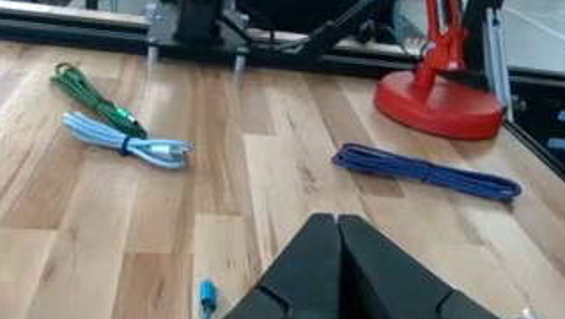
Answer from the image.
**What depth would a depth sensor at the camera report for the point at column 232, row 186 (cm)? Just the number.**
45.9

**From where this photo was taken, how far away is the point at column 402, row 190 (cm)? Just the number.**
49.6

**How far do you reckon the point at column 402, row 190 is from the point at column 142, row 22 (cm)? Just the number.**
45.9

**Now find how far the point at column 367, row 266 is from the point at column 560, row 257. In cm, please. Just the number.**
41.1

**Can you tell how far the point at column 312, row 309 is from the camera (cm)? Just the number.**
7.0

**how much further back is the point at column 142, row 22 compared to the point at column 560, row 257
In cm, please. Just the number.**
34.0

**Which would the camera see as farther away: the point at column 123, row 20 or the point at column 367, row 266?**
point at column 123, row 20

